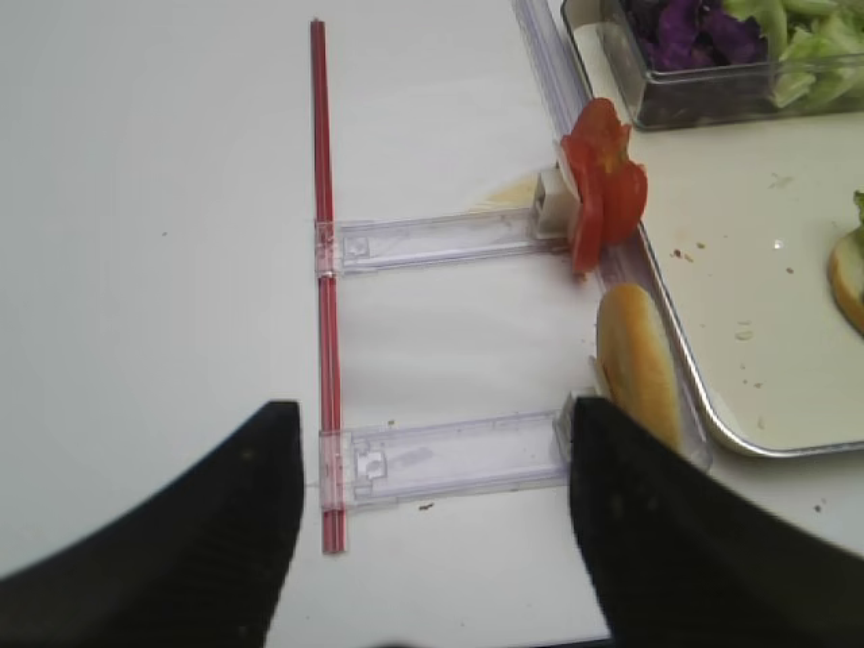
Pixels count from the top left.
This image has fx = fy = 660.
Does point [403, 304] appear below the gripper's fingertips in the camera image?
no
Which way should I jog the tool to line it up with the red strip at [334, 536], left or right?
left
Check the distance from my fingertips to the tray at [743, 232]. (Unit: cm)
34.1 cm
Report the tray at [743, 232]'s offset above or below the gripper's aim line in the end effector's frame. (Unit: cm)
down: 4.2 cm
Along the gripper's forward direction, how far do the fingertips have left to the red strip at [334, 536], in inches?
5.8 in
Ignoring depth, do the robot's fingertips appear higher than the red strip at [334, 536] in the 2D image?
yes
